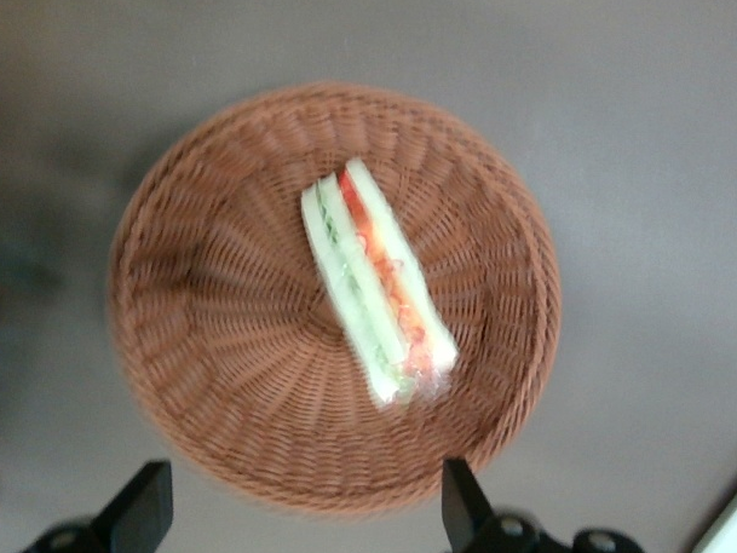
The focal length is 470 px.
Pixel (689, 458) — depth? Close to 0.383m.
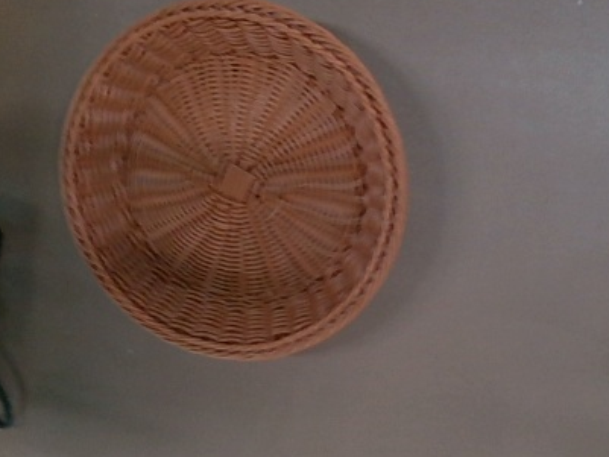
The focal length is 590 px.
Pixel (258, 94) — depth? Close to 0.502m.
